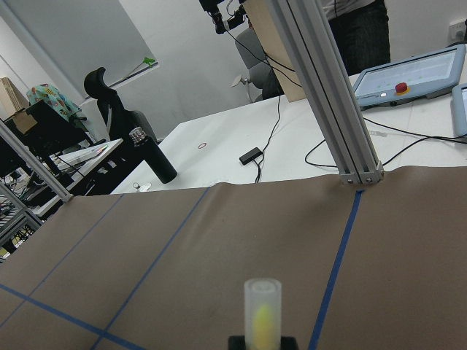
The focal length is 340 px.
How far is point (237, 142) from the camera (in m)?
1.26
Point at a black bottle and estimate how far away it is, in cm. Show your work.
Location: (147, 146)
Endpoints: (132, 130), (172, 179)
Size in pixels = √((172 − 132)² + (179 − 130)²) = 63 px
True size ≈ 23.2 cm
Distance from the camera = focal length × true size ÷ size in pixels = 340 × 23.2 ÷ 63 = 125.2 cm
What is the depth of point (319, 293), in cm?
46.3
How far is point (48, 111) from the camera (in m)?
1.88
